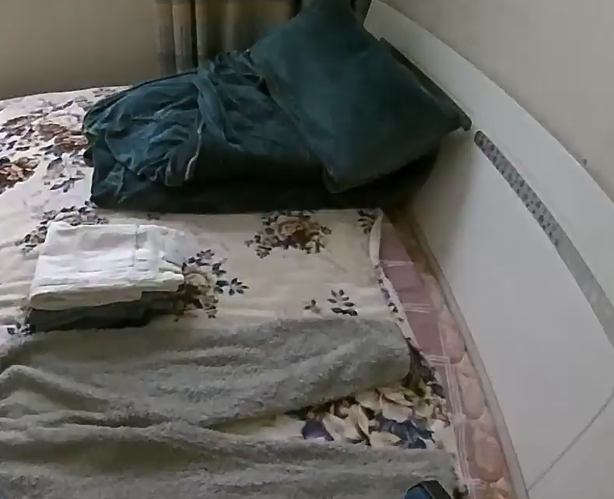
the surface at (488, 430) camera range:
92.3 cm.
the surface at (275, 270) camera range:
112.1 cm.
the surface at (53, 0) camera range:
161.1 cm.
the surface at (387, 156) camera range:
122.7 cm.
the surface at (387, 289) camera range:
114.2 cm.
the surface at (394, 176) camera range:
135.7 cm.
